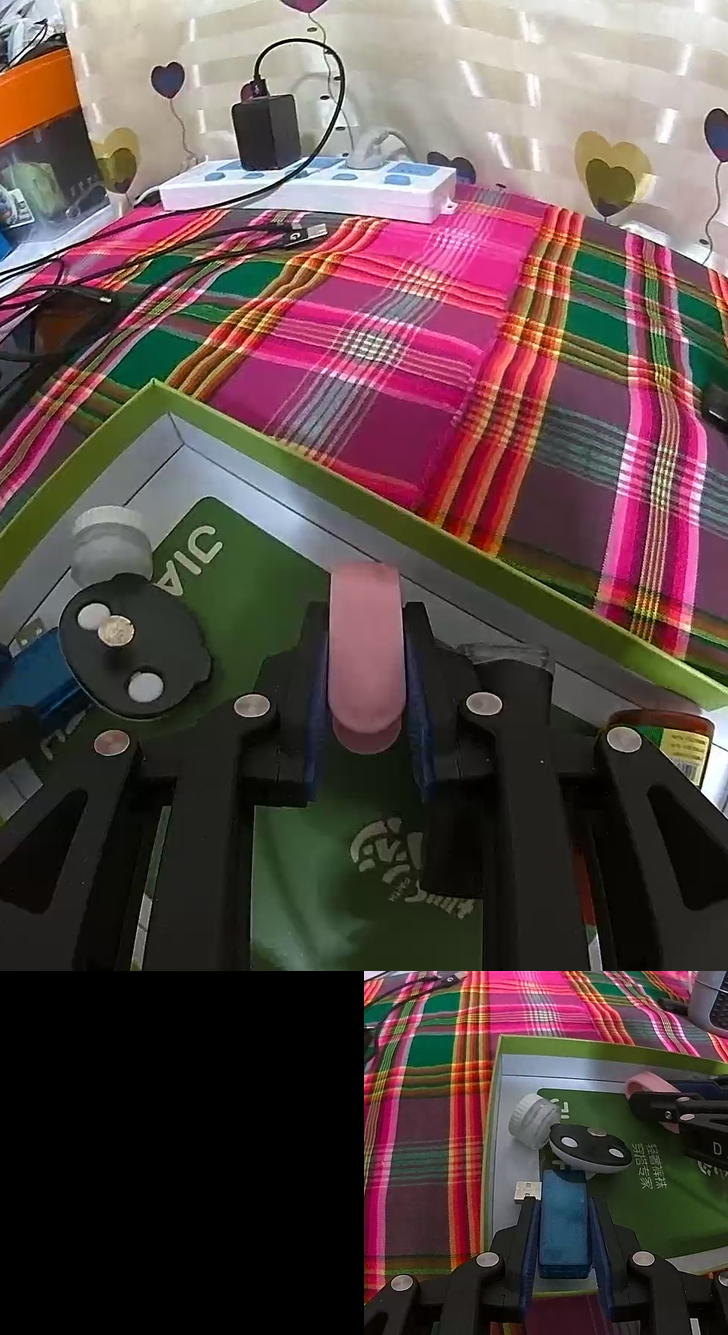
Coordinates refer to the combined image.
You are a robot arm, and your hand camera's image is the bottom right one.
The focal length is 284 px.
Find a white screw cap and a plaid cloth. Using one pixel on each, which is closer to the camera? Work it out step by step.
White screw cap: pixel (532, 1121), depth ≈ 14.6 cm
Plaid cloth: pixel (415, 1077), depth ≈ 18.2 cm
Depths: 14.6 < 18.2
Closer to the camera: white screw cap
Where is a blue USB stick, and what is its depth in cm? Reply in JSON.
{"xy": [564, 1224], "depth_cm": 12.1}
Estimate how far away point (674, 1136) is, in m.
0.186
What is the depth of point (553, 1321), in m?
0.111
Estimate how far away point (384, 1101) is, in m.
0.166
